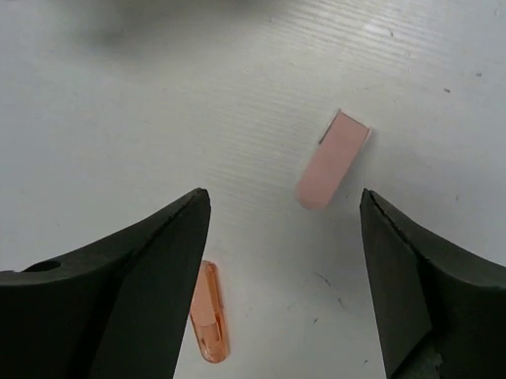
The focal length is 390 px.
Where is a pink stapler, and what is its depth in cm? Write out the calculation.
Pixel: (331, 161)
Opposite edges: (305, 206), (355, 121)
Apparent size = √((355 - 305)² + (206 - 121)²) = 99 px
Real size ≈ 6.3 cm
Distance from the camera = focal length × real size / apparent size = 390 × 6.3 / 99 = 24.8 cm
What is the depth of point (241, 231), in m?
0.293
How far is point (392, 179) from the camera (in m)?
0.270
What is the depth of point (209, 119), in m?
0.280
